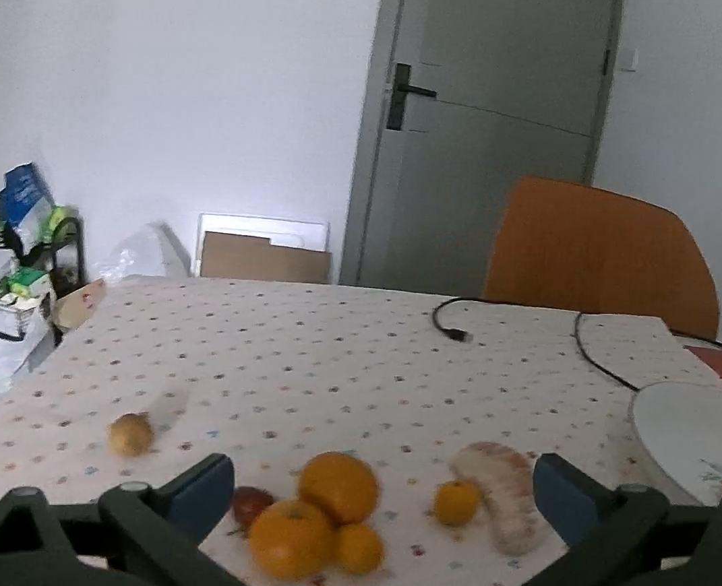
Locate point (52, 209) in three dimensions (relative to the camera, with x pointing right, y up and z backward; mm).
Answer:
(-1148, 334, -1604)

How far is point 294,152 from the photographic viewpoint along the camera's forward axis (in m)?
1.69

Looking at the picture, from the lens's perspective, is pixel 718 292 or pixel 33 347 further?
pixel 33 347

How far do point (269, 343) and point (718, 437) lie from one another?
0.41 m

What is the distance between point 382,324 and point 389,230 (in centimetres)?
131.9

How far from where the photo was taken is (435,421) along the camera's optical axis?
13.95 inches

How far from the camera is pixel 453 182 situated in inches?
68.61

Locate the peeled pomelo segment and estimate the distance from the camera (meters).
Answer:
[503,504], 0.260 meters

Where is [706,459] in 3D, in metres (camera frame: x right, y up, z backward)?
(0.282, -0.130, -0.323)

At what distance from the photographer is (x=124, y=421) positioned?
271 millimetres

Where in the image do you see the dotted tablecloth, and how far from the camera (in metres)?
[325,363], 0.413 metres

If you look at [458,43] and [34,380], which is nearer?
[34,380]

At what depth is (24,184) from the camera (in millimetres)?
1467

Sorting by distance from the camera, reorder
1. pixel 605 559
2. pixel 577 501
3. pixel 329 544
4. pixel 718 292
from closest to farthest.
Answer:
pixel 605 559, pixel 577 501, pixel 329 544, pixel 718 292

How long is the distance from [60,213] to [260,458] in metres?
1.71

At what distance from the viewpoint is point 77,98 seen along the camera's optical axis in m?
1.54

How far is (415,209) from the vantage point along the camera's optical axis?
5.803 ft

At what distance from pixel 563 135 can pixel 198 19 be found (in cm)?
137.2

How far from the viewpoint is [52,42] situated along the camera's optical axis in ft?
4.76
